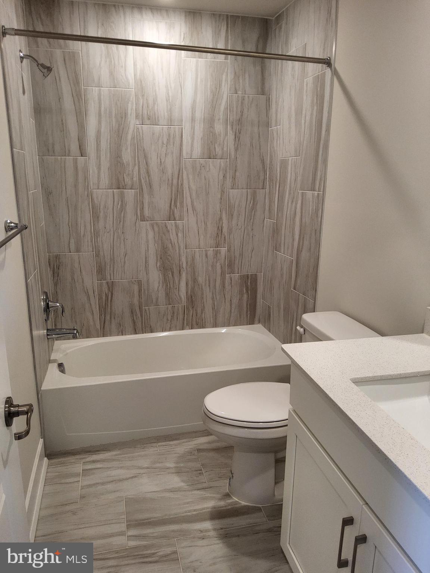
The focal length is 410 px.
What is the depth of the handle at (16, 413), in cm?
90.0
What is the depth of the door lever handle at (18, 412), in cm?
90.0
